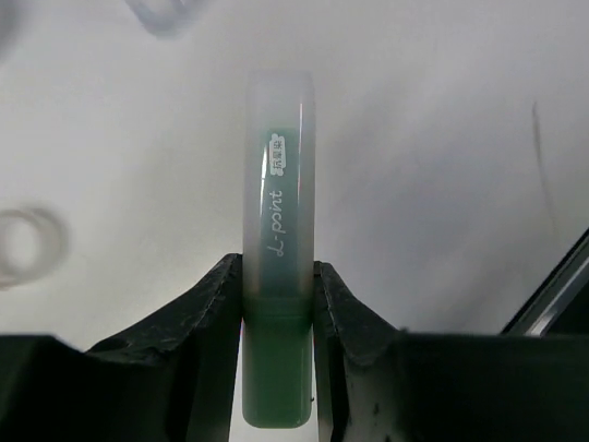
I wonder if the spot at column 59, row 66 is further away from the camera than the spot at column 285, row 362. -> Yes.
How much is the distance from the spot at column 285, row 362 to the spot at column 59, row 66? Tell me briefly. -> I get 11.4 in.
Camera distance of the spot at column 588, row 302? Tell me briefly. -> It's about 11.2 in away.
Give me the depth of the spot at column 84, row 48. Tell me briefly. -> Its depth is about 12.1 in.
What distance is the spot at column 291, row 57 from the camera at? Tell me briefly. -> It's 12.1 in away.
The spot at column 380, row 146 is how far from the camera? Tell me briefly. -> Estimated at 11.9 in.
